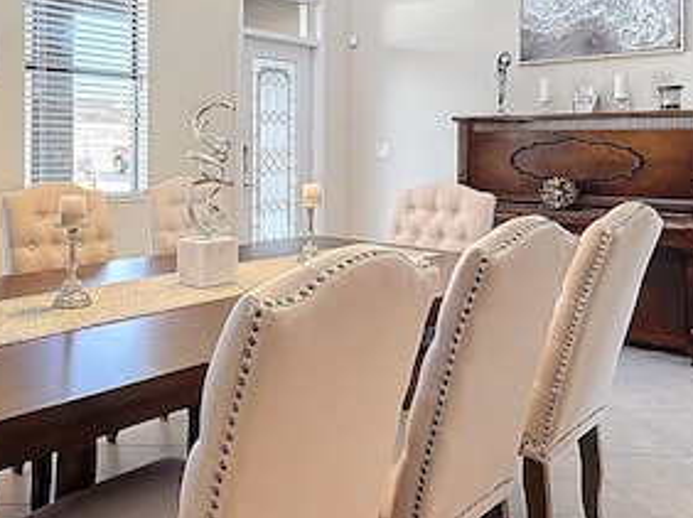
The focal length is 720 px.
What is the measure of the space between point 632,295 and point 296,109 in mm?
3960

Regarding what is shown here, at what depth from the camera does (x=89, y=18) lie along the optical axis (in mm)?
3974

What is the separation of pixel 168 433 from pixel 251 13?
3442 millimetres

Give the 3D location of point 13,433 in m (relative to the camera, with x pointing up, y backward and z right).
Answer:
(-0.28, -1.11, -0.54)

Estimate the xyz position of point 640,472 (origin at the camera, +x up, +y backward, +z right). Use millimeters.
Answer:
(-762, -3013, 1024)

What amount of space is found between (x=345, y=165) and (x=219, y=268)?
3.97 metres

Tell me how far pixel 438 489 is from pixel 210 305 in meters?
0.77

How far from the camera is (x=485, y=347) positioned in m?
1.50

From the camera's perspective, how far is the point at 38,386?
1259 mm

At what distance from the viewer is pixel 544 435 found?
6.74ft

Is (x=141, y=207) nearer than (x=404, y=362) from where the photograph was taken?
No

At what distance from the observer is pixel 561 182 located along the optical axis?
4.76 m

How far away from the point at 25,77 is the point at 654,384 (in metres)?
3.67

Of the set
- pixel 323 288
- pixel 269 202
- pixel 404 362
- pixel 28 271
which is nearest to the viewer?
pixel 323 288

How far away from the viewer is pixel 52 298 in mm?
1946

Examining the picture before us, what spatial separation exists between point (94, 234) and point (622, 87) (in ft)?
11.6

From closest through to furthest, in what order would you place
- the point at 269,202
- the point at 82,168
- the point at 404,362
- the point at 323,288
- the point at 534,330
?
the point at 323,288 < the point at 404,362 < the point at 534,330 < the point at 82,168 < the point at 269,202

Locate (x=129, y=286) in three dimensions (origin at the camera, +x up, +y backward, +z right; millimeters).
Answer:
(-83, -2152, -676)

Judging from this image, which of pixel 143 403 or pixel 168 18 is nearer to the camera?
pixel 143 403

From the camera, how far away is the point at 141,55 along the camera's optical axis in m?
4.29

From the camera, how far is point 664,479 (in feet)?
9.72

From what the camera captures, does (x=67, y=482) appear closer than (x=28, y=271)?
Yes

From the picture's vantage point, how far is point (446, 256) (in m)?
2.86
